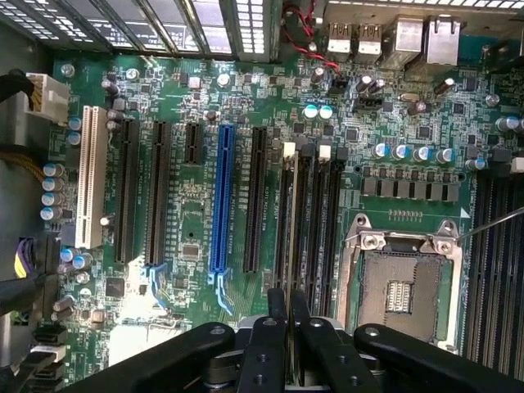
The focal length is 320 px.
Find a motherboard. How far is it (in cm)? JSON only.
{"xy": [232, 186], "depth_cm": 20.4}
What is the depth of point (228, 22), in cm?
15.8
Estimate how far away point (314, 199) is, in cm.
20.2
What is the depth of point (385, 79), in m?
0.202
